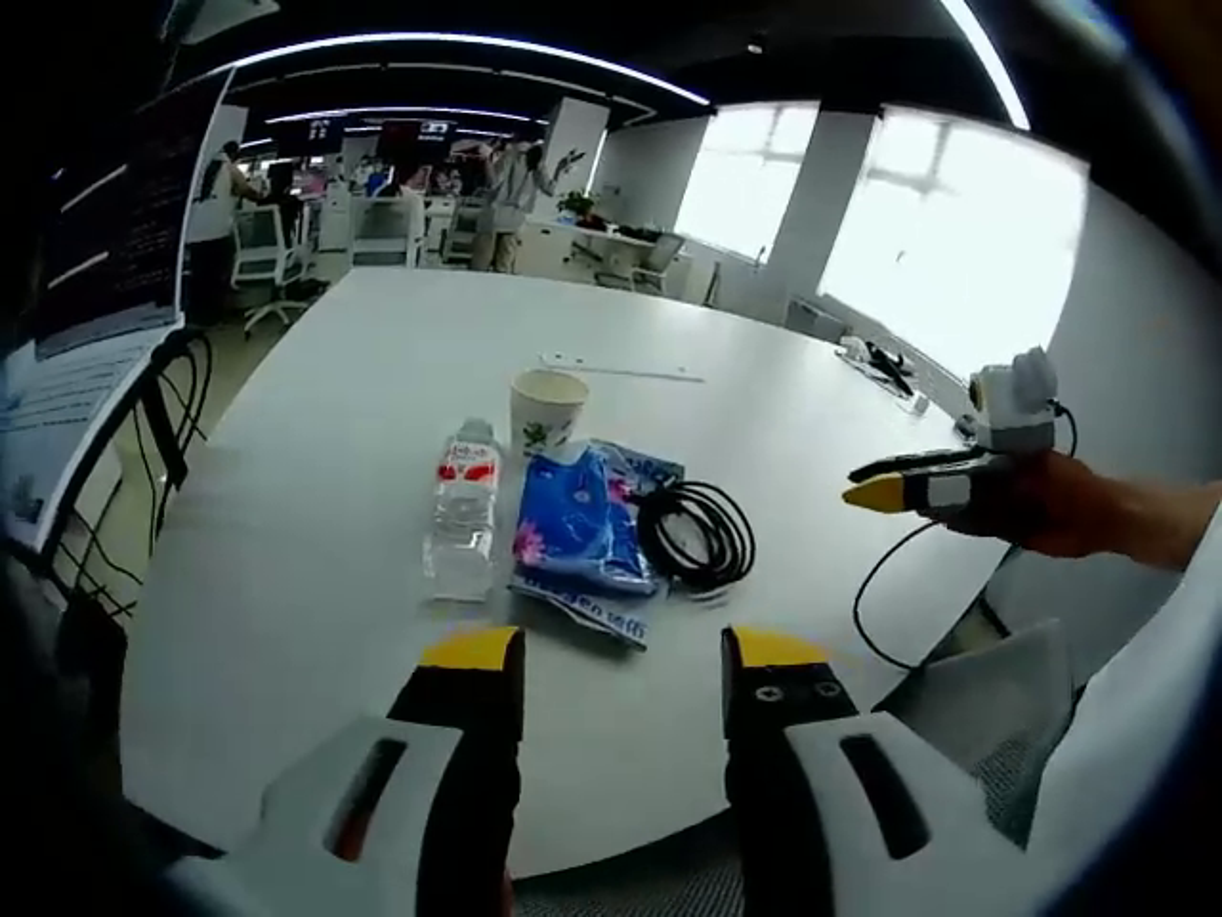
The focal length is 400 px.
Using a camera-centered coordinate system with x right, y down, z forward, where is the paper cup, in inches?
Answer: (-2.6, -1.2, 13.9)
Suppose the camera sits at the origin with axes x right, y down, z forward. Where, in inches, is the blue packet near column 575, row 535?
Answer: (-1.4, 2.3, 11.3)
